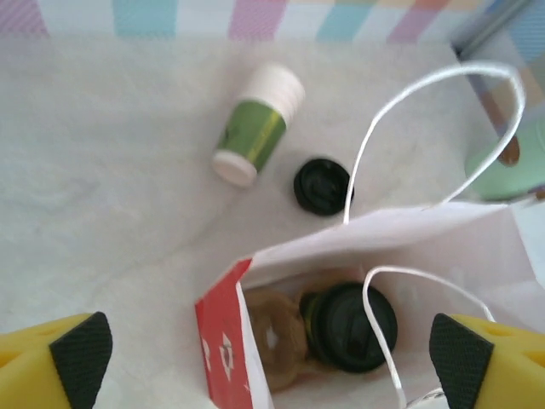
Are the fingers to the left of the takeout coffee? Yes
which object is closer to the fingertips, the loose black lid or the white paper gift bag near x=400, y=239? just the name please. The white paper gift bag
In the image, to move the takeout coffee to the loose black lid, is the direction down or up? Up
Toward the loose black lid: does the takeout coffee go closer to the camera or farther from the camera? Farther
